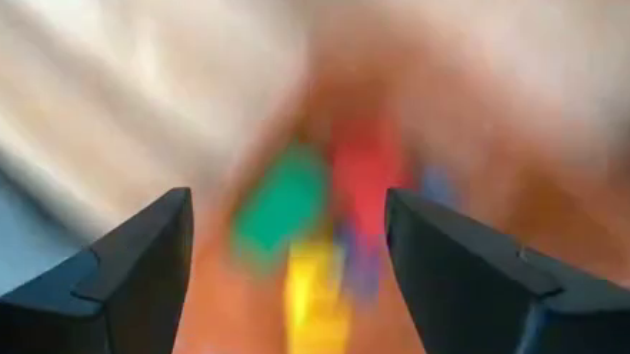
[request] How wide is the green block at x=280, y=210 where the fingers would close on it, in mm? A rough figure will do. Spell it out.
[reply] thirty-six millimetres
